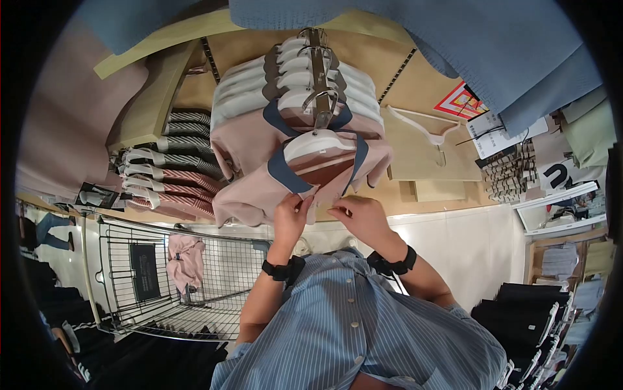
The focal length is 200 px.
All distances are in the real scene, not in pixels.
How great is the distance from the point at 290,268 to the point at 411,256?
257 mm

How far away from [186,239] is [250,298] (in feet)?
2.313

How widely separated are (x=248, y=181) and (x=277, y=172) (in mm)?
63

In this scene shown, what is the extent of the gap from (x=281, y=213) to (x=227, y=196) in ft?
0.379

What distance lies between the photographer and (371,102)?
1.625ft

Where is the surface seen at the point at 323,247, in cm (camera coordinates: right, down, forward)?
(2.8, 39.5, 143.7)

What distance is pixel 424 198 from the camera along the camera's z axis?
1.489 meters

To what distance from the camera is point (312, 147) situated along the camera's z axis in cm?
31.5

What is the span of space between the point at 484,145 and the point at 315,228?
1311mm

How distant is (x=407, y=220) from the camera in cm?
155.4

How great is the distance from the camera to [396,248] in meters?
0.354

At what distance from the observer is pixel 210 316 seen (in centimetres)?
69.2

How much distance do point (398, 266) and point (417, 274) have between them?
0.047m

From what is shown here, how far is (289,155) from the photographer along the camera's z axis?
0.322 meters

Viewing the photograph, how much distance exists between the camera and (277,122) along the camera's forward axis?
1.295 ft

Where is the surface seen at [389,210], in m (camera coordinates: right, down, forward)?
(0.576, 0.138, 1.580)

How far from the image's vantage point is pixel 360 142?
0.394m

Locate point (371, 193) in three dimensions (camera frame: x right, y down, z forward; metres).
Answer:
(0.431, 0.002, 1.601)
